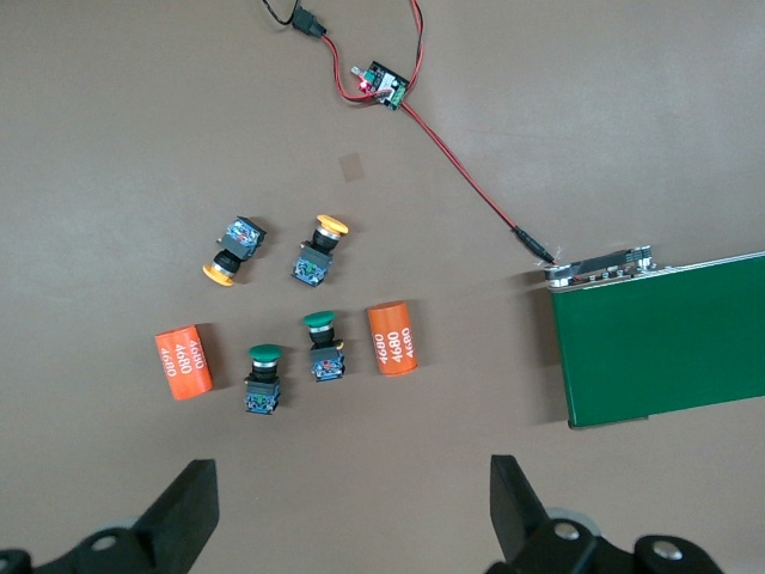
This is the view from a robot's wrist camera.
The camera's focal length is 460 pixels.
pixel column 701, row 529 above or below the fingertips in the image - below
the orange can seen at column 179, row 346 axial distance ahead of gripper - 37.1 centimeters
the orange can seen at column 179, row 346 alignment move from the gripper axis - left: 23.1 centimeters; down: 3.3 centimeters
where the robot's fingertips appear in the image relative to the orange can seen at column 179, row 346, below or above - below
